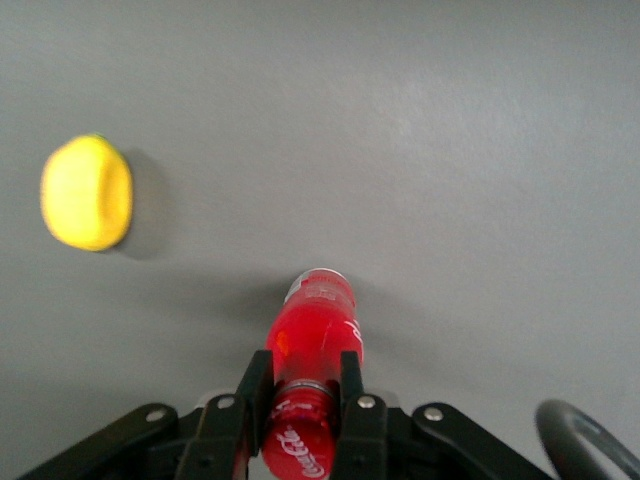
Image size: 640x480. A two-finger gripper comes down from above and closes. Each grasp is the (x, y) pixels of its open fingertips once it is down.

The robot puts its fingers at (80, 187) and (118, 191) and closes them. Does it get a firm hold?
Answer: No

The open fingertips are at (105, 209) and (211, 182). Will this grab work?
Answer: No

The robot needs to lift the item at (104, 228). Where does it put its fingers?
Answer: [[42, 172], [153, 175]]

